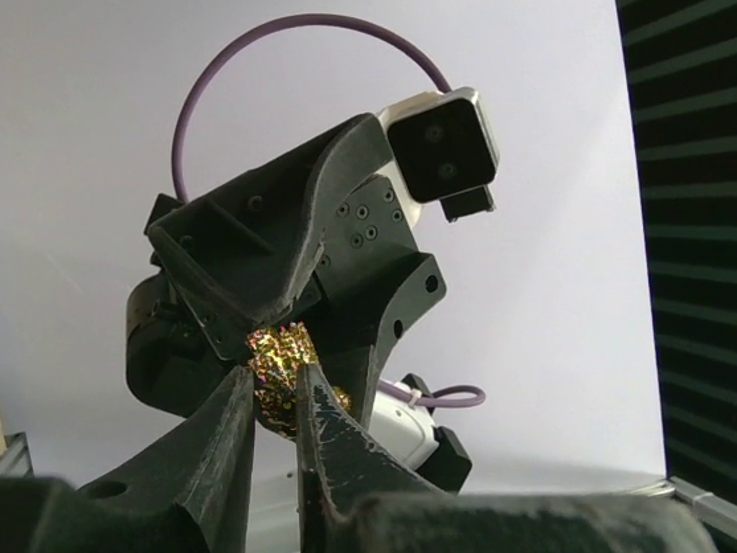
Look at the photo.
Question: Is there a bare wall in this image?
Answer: Yes

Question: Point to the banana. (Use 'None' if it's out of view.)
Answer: None

